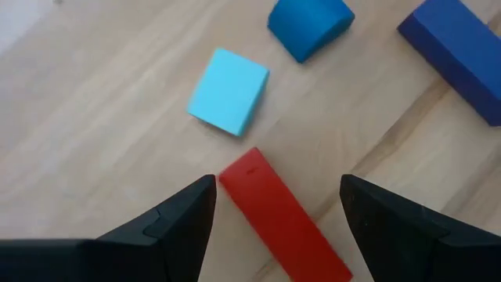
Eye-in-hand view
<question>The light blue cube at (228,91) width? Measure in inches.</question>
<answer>Around 1.2 inches across.</answer>
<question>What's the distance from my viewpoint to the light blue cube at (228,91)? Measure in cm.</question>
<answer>About 12.1 centimetres from the camera.</answer>
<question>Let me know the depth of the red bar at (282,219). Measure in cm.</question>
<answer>The depth is 11.6 centimetres.</answer>
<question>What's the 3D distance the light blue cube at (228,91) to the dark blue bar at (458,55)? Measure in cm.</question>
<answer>It comes to 11.3 centimetres.</answer>
